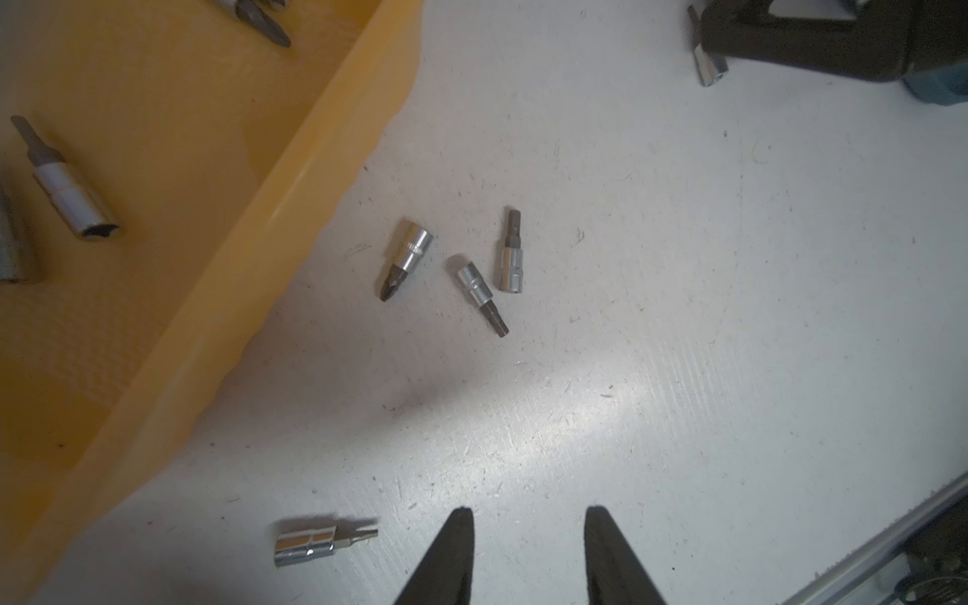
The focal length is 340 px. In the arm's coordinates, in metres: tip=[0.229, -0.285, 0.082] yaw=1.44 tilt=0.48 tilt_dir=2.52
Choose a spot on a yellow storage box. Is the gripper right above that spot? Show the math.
Yellow storage box: at (220, 133)
Spot straight below the gripper: (467, 422)
Offset right in the image ≈ -0.094 m
Offset up in the image ≈ 0.114 m
Image right, in the arm's axes = (cos(yaw), sin(yaw)) = (cos(1.44), sin(1.44)) = (0.130, 0.991)
Image up, in the arm's axes = (-sin(yaw), cos(yaw)) = (-0.991, 0.130)
Move = offset right · image right + offset up · image up = -0.094 · (0.130, 0.991) + 0.114 · (-0.991, 0.130) = (-0.125, -0.078) m
New position = tip + move = (0.229, -0.285) + (-0.125, -0.078) = (0.104, -0.363) m
Distance to move = √((-0.125)² + (-0.078)²) = 0.147 m
Lined up (within 0.02 m)? 0.147 ≥ 0.02, so no
